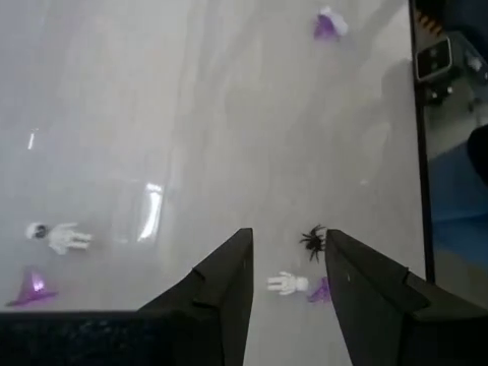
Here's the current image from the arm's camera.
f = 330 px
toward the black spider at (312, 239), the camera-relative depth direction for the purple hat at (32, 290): farther
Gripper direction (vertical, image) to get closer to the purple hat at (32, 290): down.
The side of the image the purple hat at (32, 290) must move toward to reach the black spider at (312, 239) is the right.
